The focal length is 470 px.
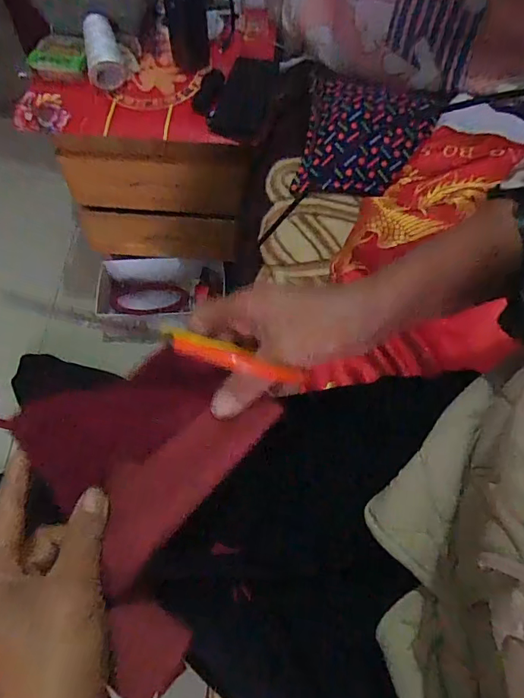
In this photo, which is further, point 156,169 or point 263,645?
point 156,169

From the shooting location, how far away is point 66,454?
298 millimetres

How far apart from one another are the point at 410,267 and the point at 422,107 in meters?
0.500

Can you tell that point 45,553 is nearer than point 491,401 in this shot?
Yes

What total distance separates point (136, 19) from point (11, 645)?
3.145 feet

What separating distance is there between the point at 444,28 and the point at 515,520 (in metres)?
0.747

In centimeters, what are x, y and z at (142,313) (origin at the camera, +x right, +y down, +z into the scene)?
(-26.5, -7.6, 103.3)

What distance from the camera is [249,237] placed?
103.4 centimetres

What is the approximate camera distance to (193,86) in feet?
2.771

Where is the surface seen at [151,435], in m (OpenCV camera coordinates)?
(-0.075, 0.059, 0.310)

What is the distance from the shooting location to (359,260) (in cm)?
57.6

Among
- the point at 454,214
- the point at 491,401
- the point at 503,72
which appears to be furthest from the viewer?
the point at 503,72

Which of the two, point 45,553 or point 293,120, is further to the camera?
point 293,120

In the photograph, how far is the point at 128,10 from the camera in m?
0.825

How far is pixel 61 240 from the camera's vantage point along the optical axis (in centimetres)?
169.9

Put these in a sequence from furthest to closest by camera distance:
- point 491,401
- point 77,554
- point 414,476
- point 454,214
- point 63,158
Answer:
1. point 63,158
2. point 454,214
3. point 491,401
4. point 414,476
5. point 77,554

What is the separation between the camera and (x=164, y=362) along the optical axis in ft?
1.117

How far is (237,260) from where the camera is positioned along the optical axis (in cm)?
109.6

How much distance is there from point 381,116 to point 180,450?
597 mm

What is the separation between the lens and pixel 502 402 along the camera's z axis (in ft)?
1.063

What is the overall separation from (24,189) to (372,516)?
1.745 meters

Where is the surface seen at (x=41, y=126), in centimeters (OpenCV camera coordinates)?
(-36.7, -36.9, 78.7)

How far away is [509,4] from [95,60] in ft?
2.004
